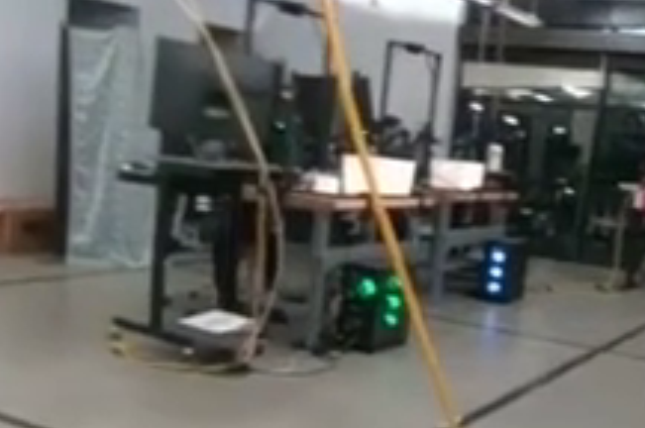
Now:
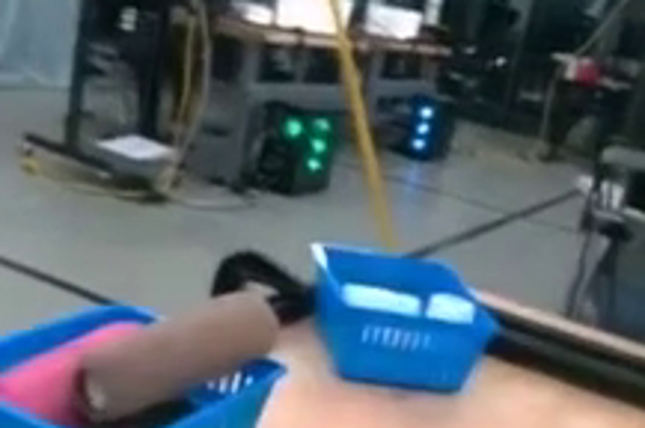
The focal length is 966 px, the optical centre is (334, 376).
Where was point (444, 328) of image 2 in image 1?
out of view
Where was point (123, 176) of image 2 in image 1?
[206, 351]
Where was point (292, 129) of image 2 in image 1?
[367, 288]
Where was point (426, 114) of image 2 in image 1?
[498, 258]
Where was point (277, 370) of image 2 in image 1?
out of view
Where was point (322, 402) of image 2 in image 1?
out of view
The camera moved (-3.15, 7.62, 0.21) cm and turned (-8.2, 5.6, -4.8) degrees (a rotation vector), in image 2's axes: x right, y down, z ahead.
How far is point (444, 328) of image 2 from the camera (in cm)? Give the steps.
In image 1: out of view, so can't triangulate
Estimated depth ≈ 65.8 cm
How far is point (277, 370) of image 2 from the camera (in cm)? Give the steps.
In image 1: out of view, so can't triangulate
Estimated depth ≈ 50.0 cm
